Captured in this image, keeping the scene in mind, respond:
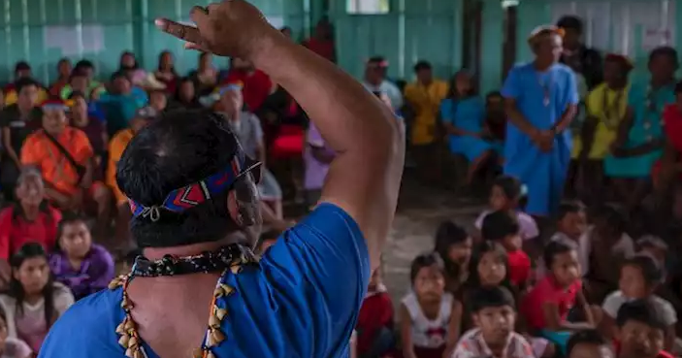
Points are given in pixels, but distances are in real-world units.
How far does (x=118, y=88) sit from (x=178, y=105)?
0.86 meters

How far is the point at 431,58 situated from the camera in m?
10.4

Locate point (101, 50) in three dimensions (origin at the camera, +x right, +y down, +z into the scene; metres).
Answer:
(-3.18, -1.70, 12.10)

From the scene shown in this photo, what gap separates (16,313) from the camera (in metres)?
4.16

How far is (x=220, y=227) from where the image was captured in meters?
1.32

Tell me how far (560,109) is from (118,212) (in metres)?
3.18

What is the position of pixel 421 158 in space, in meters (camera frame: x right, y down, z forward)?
(0.79, -0.20, 9.35)

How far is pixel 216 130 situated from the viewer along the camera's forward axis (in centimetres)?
131

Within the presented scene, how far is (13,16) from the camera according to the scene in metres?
11.6

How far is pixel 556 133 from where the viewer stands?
6467mm

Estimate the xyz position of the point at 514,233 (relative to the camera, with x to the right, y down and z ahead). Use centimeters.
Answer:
(92, 29, 506)

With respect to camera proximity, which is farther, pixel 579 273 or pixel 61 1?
pixel 61 1

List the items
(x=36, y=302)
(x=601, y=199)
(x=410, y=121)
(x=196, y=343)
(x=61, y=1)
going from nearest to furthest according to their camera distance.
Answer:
(x=196, y=343) < (x=36, y=302) < (x=601, y=199) < (x=410, y=121) < (x=61, y=1)

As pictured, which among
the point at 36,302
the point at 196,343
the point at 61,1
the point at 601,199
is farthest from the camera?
the point at 61,1

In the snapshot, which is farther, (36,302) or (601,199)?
(601,199)

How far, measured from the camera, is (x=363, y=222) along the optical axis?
133cm

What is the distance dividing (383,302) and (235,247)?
328 cm

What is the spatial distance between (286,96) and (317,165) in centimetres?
134

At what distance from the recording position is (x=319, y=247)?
4.23 feet

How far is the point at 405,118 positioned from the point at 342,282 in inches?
304

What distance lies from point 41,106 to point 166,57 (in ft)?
13.2

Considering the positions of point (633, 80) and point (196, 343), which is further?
point (633, 80)

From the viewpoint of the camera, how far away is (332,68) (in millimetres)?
1328
